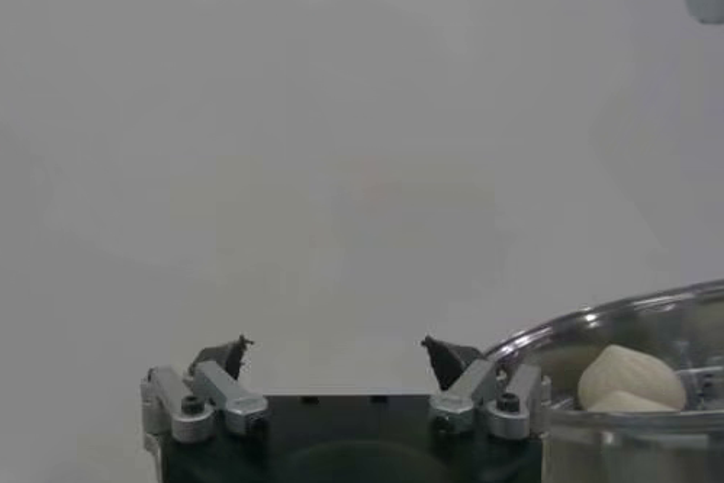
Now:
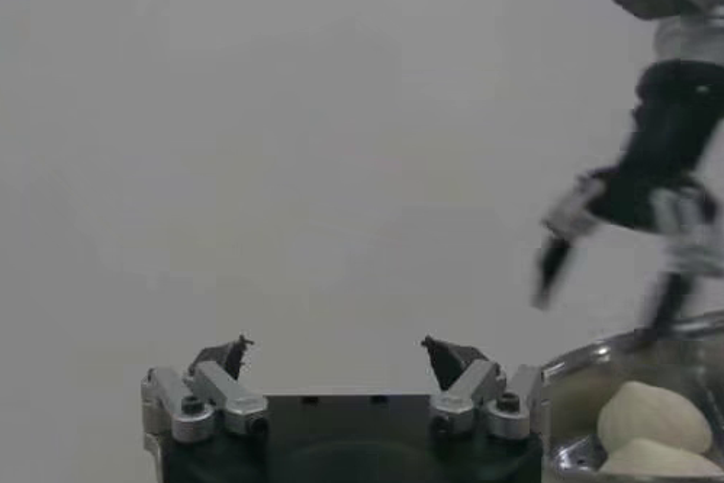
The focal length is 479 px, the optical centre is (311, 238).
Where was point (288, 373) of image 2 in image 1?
[279, 331]
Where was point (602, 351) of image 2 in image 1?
[589, 319]
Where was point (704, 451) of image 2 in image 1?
[679, 408]
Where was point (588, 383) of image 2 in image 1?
[573, 351]
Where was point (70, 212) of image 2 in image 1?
[69, 161]
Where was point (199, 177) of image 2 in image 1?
[200, 133]
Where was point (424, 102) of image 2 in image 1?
[428, 70]
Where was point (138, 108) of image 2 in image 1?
[141, 60]
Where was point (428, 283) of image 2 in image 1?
[422, 250]
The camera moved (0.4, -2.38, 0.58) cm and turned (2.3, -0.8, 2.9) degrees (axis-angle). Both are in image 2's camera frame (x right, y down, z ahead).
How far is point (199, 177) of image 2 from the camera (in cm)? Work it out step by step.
In image 1: (200, 133)
Lens distortion: small
Without the rotation = (200, 133) rotated by (-2.3, 0.8, -2.9) degrees = (203, 159)
Shift in y = 159 - 177 = -18 px
Pixels from centre = 159 - 238 = -79 px
Depth = (focal length * move down - pixels from centre * move ahead) / shift = (479 * (-2.38) - (-79) * 0.58) / (-18) = (-1140.02 - (-45.82)) / (-18) = -1094.2 / (-18) = 60.8 cm
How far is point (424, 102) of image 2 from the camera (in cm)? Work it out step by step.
In image 1: (428, 70)
Lens distortion: small
Without the rotation = (428, 70) rotated by (-2.3, 0.8, -2.9) degrees = (425, 85)
Shift in y = 85 - 102 = -17 px
Pixels from centre = 85 - 238 = -153 px
Depth = (focal length * move down - pixels from centre * move ahead) / shift = (479 * (-2.38) - (-153) * 0.58) / (-17) = (-1140.02 - (-88.74)) / (-17) = -1051.28 / (-17) = 61.8 cm
